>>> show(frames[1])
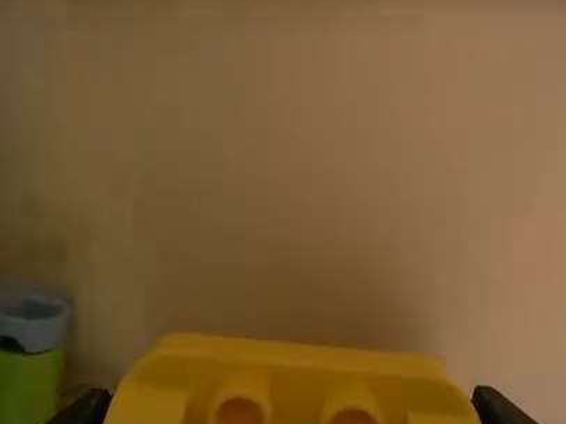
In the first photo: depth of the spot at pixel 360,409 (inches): 3
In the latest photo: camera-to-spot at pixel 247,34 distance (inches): 4
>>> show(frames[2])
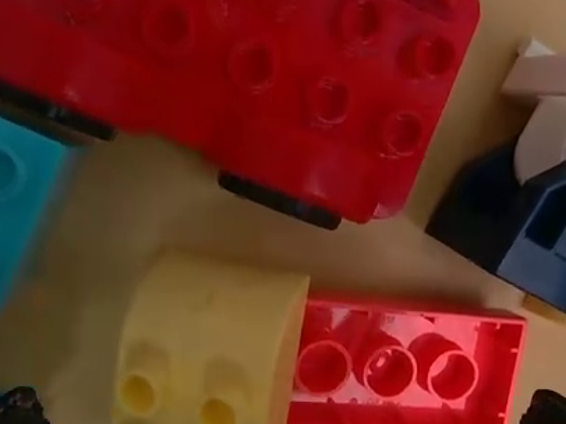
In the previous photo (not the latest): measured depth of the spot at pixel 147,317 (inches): 5
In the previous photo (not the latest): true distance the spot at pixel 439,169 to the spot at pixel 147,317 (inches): 3
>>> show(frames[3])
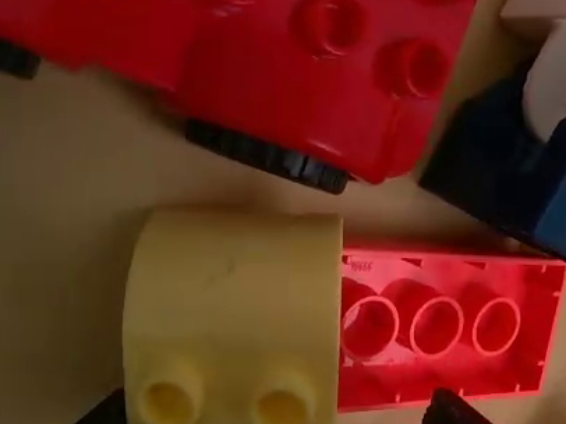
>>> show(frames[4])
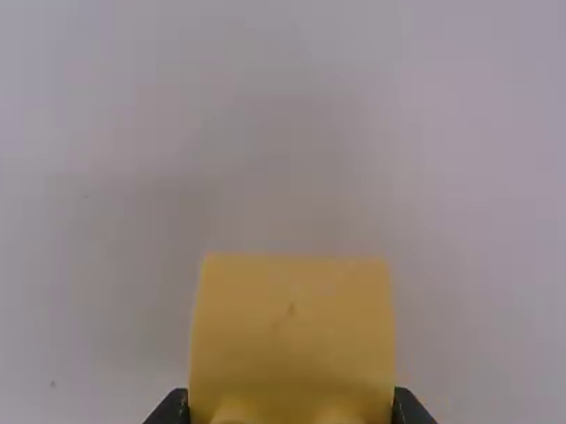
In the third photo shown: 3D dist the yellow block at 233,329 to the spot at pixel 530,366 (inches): 3
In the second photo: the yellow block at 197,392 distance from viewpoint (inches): 4
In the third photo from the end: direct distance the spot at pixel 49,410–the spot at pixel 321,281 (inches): 3
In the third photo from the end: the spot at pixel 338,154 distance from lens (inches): 4
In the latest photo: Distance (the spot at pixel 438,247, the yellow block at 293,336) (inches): 3
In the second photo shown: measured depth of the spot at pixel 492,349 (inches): 5
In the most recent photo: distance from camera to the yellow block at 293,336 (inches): 3
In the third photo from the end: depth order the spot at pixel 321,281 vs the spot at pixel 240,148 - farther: spot at pixel 321,281
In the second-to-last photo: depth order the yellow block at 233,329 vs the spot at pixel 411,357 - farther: spot at pixel 411,357
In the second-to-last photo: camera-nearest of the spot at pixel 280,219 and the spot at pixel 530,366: spot at pixel 280,219
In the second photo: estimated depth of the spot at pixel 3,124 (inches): 3
